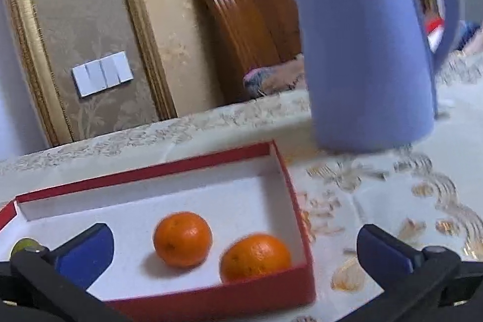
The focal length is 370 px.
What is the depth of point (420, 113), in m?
0.366
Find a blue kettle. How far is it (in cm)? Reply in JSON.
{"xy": [370, 64], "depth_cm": 35.3}
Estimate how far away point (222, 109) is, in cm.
67.0
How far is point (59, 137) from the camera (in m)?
0.968
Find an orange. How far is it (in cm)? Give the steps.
Position in the image: (183, 235)
Edge pixels: (182, 212), (182, 268)
Apparent span = 268 − 212 = 56 px
Actual span ≈ 4.2 cm
Depth = focal length × actual span ÷ apparent span = 370 × 4.2 ÷ 56 = 27.8 cm
